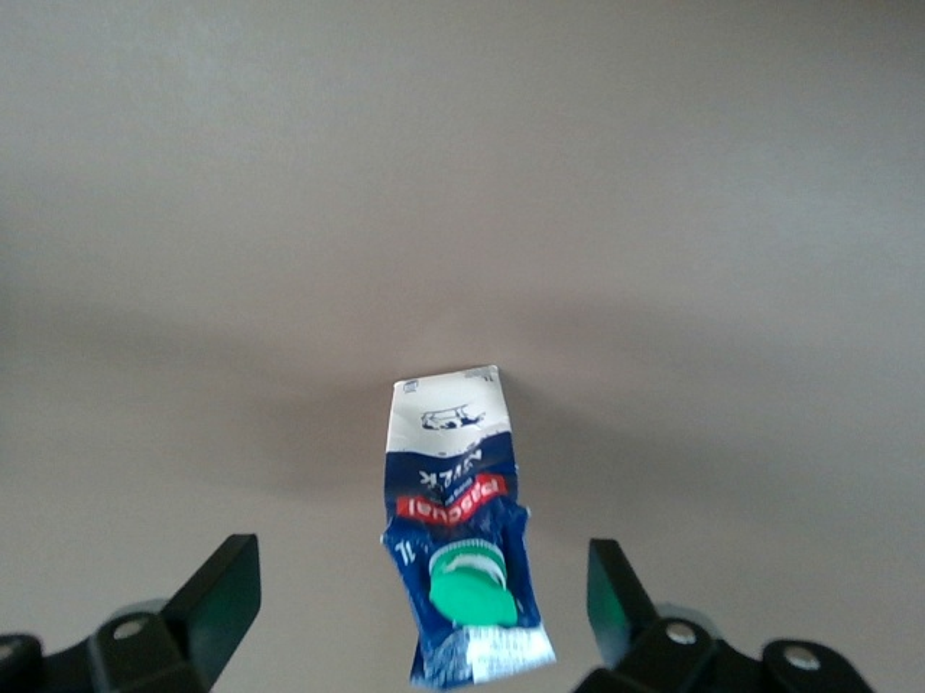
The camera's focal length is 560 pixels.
sideways move to the green cap ... 1.3 centimeters to the right.
fingertips to the green cap along approach axis ... 4.6 centimeters.
Tool tip up/down in camera frame to the green cap ... Down.
